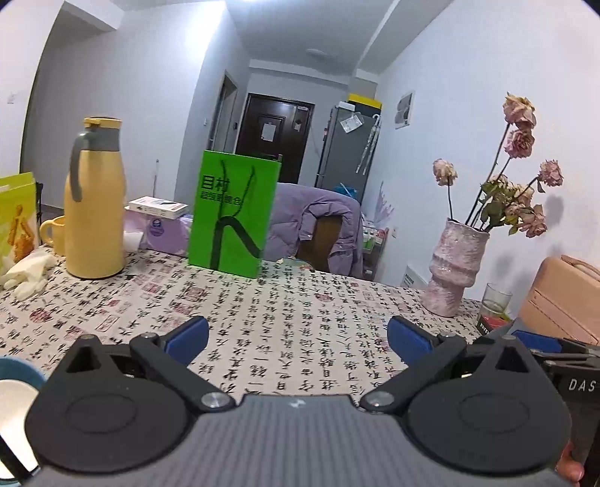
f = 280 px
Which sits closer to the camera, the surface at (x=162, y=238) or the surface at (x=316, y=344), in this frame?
surface at (x=316, y=344)
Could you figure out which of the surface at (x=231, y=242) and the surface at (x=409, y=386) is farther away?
surface at (x=231, y=242)
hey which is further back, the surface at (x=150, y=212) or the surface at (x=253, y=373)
surface at (x=150, y=212)
